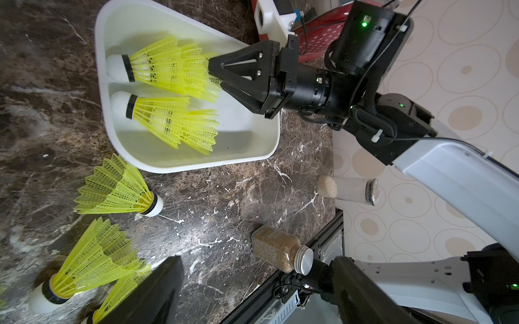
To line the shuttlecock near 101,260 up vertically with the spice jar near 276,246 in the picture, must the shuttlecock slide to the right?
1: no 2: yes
2
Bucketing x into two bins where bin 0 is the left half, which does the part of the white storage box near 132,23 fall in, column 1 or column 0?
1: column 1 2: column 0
2
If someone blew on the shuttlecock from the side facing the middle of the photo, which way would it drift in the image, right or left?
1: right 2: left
2
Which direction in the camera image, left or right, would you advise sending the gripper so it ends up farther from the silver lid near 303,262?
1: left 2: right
1
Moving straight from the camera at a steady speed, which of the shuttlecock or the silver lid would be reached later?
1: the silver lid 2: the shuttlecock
1
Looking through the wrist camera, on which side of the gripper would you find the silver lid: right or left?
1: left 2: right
2
